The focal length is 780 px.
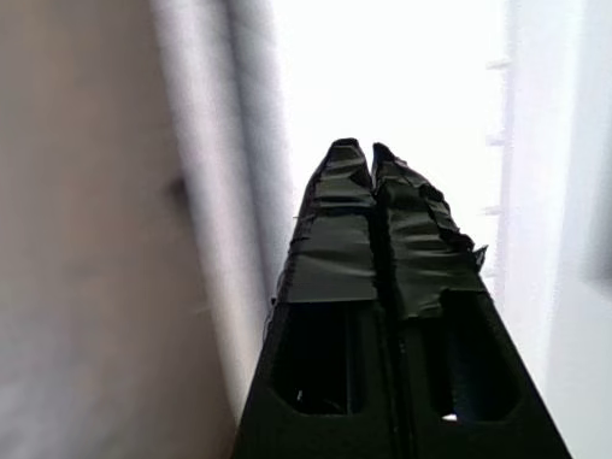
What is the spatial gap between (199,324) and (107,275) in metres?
0.111

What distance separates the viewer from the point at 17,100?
57.5 centimetres

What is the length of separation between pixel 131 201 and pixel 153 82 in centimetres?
10.4

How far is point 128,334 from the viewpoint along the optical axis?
0.711m

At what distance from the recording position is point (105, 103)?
1.983ft

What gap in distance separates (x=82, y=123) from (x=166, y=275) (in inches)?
6.52

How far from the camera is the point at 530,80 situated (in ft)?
0.691

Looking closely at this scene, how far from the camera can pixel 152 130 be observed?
63.3 cm

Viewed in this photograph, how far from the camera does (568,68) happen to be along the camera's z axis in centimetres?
20.8

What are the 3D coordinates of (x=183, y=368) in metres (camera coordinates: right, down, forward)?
(-0.120, 0.135, 0.757)

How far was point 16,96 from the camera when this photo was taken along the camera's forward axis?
572 millimetres

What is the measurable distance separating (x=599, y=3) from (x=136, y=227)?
519 mm

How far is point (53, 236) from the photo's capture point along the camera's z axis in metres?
0.636

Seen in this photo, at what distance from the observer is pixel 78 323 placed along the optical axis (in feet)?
2.238

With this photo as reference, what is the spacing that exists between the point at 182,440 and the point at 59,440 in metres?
0.127

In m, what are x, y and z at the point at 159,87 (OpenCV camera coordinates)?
(-0.118, -0.115, 0.620)

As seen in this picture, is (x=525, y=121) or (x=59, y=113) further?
(x=59, y=113)

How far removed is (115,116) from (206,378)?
295 millimetres

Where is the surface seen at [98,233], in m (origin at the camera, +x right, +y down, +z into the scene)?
(-0.175, 0.003, 0.652)
